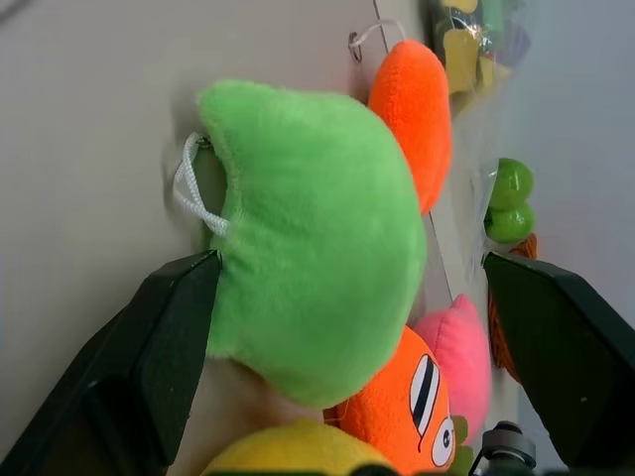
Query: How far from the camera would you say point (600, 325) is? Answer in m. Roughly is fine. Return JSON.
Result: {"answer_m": 0.06}
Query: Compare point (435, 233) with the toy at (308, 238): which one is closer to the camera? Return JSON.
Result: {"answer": "toy at (308, 238)"}
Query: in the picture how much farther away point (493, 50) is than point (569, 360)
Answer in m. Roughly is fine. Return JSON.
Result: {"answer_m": 0.30}
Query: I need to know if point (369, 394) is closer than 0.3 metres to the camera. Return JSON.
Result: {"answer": true}
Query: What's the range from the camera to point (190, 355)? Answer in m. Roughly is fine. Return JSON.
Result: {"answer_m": 0.08}
